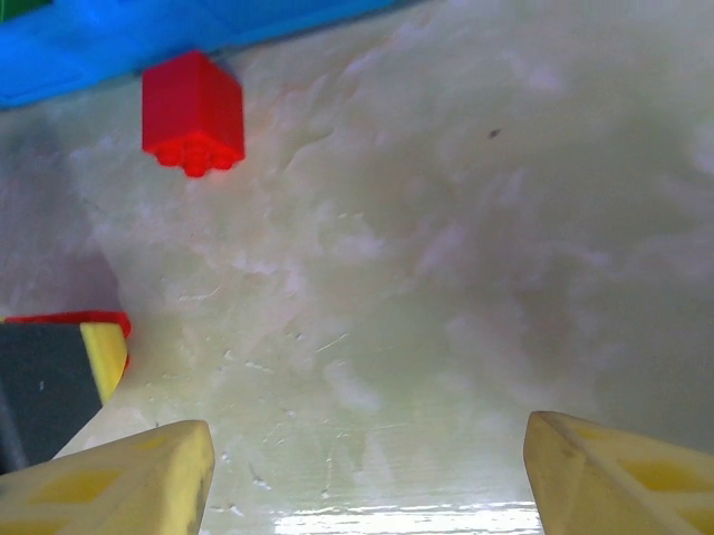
Between the loose red lego at (193,112) and pixel (36,274), the distance is 0.158 m.
Seen from the camera, the loose red lego at (193,112) lies at a depth of 0.177 m.
From the lens, pixel (36,274) is about 0.252 m away.
In the depth comparison of pixel (71,422) and pixel (133,507), the closer one is pixel (133,507).
The vector from pixel (142,55) to pixel (482,279) has a length of 0.171 m.
Looking through the camera, pixel (428,210) is about 0.167 m away.
The real-world distance between pixel (551,58) and pixel (133,507) is approximately 0.179 m.
